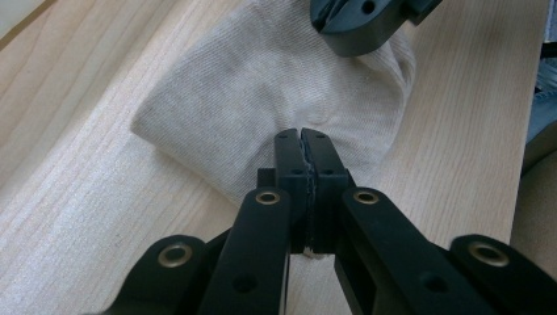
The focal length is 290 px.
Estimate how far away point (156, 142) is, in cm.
9.5
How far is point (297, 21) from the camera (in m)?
0.114
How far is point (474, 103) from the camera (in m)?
0.150
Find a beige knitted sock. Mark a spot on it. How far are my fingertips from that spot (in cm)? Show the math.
Where the fingertips would meet: pixel (291, 145), depth ≈ 10.8 cm
Beige knitted sock: pixel (260, 82), depth ≈ 11.2 cm
Forward = object depth - fingertip depth = 11.2 - 10.8 = 0.4 cm
Right of the fingertips ≈ -1.2 cm
Down from the fingertips ≈ -2.5 cm
Total distance = √(forward² + right² + down²) = √(0.4² + (-1.2)² + (-2.5)²) = 2.8 cm
